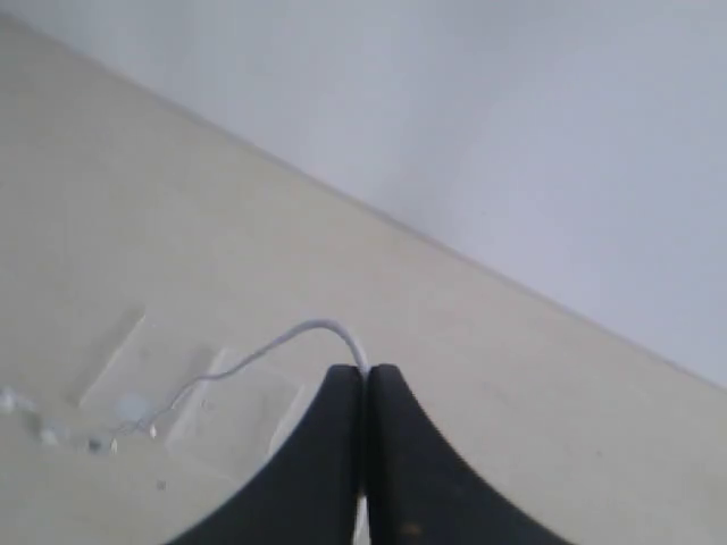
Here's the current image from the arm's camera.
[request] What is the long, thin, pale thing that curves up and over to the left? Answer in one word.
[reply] Cable
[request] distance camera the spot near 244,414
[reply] 22.1 inches
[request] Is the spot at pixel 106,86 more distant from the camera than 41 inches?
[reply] no
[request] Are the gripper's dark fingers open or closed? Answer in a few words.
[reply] Closed, or very nearly so
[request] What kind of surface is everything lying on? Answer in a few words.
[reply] A plain beige surface
